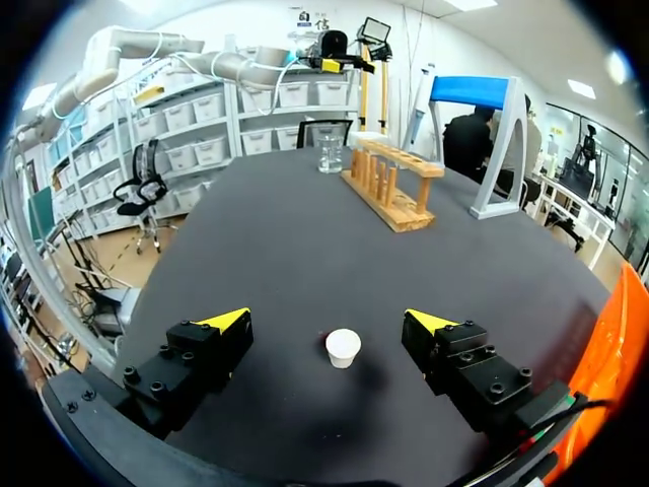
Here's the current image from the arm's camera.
[request] How far into the scene is the stopper at (344, 348), counting from the camera (mm)? Just the number.
[reply] 117
[request] Is the rack at (390, 187) further away from the camera than the surface at (321, 419)?
[reply] yes
[request] Straight-line distance, the rack at (390, 187) to the stopper at (344, 348) (mm)? Just the number.
[reply] 227
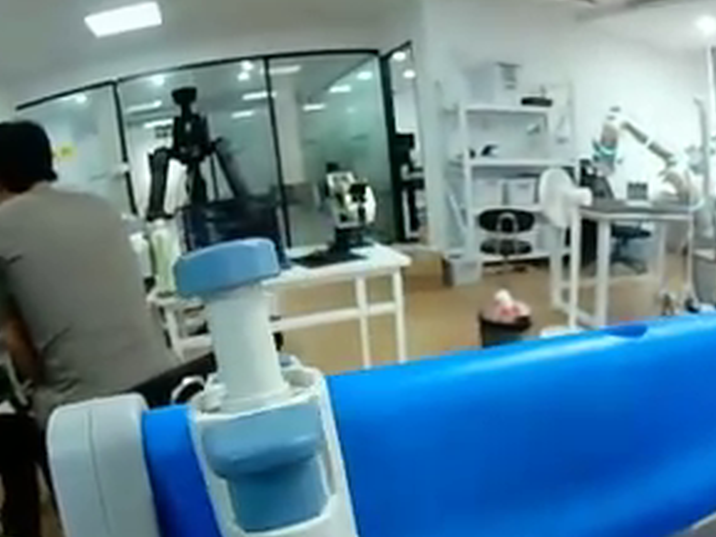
[request] How far into the scene is the surface at (510, 503), counting from the camera (mm)? Just the number.
[reply] 121
[request] Is the surface at (200, 535) further away from the camera than the blue stand at (578, 446)?
[reply] no
[request] Straight-line distance, the surface at (637, 215) to the blue stand at (578, 446) (mm)? Just the number.
[reply] 3154
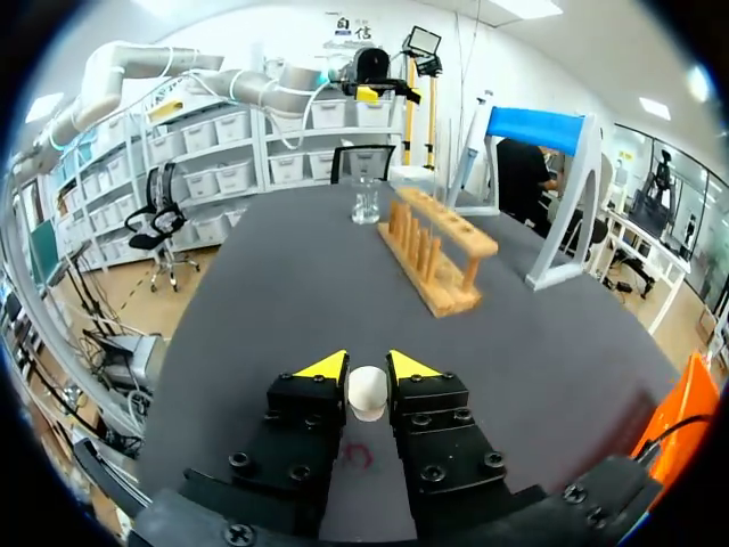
[request] How far into the scene is the surface at (532, 123), counting from the camera (mm)? Just the number.
[reply] 282
[request] Is the surface at (399, 278) further away from the camera than the surface at (205, 247)?
[reply] no
[request] Straight-line distance, the surface at (399, 278) to the surface at (206, 284) (mm)? Just the number.
[reply] 294
